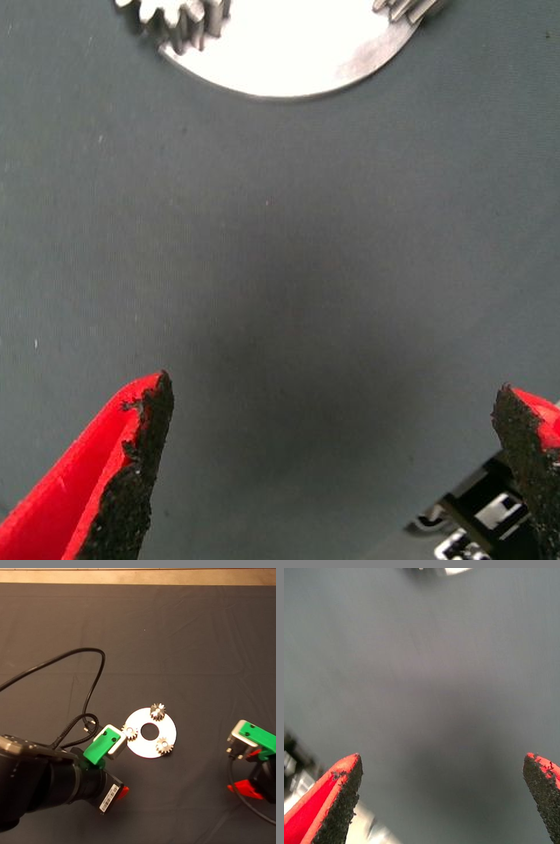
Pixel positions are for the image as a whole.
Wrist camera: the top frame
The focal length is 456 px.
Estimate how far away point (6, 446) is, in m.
0.17
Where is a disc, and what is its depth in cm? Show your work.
Location: (285, 53)
Edges: (160, 49), (400, 49)
Span in pixels = 400 − 160 = 240 px
Actual span ≈ 9.4 cm
Depth = focal length × actual span / span in pixels = 456 × 9.4 / 240 = 17.9 cm
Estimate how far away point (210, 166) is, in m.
0.18
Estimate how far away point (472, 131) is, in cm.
20.0
